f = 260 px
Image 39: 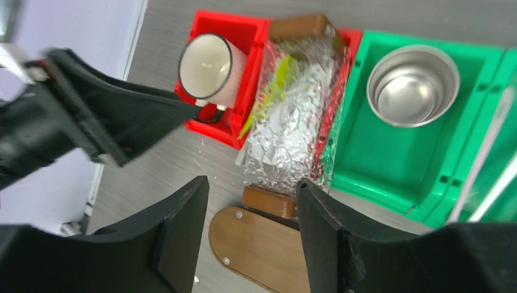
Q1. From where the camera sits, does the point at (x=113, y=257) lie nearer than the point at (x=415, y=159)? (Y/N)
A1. Y

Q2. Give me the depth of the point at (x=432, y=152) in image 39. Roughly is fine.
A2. 314 millimetres

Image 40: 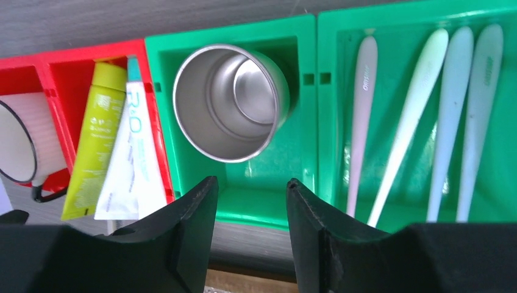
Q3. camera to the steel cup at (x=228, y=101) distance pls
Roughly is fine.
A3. 240 millimetres

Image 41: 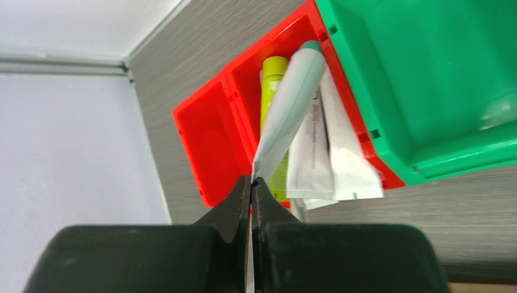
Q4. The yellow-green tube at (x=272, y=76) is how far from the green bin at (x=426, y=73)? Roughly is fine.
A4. 143 millimetres

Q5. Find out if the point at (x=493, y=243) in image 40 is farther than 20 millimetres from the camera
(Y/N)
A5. Y

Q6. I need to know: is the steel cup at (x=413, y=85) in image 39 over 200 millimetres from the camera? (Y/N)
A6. Y

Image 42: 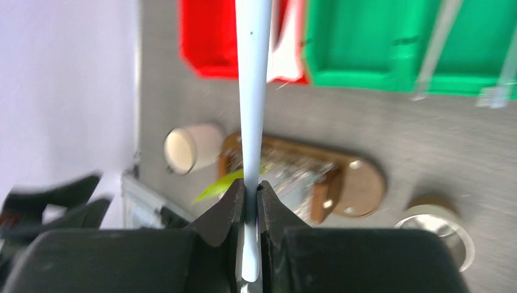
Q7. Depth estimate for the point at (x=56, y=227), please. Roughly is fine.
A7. 334 millimetres

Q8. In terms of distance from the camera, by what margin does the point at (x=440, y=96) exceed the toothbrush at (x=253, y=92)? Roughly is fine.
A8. 231 millimetres

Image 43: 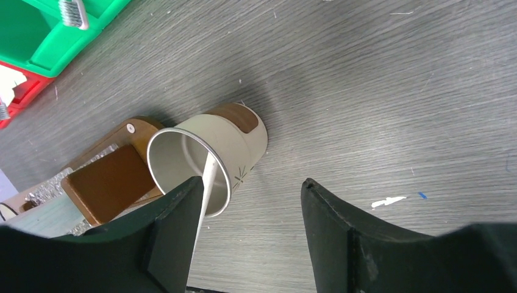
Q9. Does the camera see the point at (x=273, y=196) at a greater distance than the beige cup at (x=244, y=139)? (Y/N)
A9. Y

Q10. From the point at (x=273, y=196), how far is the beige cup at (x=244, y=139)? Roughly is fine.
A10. 97 millimetres

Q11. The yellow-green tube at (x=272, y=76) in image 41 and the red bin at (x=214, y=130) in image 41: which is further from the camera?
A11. the red bin

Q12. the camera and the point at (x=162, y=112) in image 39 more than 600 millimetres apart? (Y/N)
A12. N

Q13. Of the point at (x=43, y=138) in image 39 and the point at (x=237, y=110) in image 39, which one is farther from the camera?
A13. the point at (x=237, y=110) in image 39

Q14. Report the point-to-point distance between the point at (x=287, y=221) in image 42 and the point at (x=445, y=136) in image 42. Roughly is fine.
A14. 360 millimetres

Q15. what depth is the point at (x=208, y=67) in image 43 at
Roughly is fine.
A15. 247 millimetres

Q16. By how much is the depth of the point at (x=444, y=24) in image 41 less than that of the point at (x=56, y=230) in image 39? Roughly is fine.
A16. 428 millimetres

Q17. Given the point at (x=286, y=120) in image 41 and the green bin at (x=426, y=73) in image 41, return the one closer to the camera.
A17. the point at (x=286, y=120) in image 41

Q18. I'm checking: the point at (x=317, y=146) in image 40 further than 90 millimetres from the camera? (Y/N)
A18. Y

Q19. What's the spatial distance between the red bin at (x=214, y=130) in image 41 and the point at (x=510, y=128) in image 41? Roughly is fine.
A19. 322 millimetres

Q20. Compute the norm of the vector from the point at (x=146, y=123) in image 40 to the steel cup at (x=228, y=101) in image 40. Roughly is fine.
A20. 74 millimetres

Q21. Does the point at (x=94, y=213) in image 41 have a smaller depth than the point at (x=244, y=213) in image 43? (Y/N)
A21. N

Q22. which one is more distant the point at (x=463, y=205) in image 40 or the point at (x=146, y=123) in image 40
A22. the point at (x=146, y=123) in image 40

